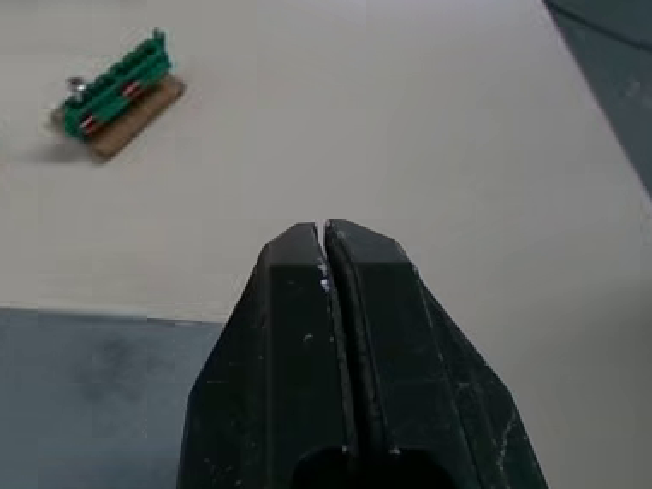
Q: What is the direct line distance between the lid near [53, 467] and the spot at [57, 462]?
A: 1 mm.
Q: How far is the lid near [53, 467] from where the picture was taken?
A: 118 mm.
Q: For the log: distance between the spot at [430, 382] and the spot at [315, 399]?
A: 11 mm.
